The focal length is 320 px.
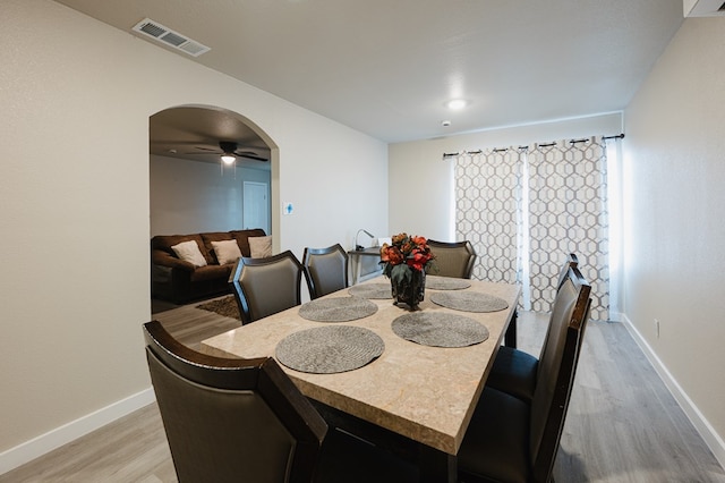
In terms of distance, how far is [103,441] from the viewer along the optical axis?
1.82 metres

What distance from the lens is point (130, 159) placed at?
2.08 meters

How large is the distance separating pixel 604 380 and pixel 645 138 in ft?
6.84

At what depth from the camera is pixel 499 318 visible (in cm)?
147

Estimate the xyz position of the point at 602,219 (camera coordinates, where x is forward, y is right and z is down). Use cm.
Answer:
(365, 273, -25)

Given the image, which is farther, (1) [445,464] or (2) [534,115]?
(2) [534,115]

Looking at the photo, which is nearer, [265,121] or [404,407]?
[404,407]

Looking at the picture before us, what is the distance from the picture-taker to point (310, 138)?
3.52 metres

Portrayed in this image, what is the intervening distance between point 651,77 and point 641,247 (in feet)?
4.74

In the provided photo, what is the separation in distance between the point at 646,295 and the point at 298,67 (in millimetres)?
3526

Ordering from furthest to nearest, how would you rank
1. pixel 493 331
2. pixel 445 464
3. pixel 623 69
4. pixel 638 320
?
pixel 638 320 > pixel 623 69 > pixel 493 331 > pixel 445 464

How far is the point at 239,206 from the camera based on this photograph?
7199 millimetres

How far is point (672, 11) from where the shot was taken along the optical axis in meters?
1.84

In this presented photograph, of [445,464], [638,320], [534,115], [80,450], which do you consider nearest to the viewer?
[445,464]

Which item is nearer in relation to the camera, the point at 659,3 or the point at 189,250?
the point at 659,3

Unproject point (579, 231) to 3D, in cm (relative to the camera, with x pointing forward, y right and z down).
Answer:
(375, 254, -11)

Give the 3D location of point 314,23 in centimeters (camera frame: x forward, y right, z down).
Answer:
(194, -29, -132)

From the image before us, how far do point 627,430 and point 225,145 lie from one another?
5.43m

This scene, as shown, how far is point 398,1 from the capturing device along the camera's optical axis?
1745mm

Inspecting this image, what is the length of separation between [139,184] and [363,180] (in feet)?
9.34

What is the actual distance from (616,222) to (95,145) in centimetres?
482

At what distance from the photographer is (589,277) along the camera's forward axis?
146 inches

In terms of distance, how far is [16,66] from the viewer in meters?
1.63
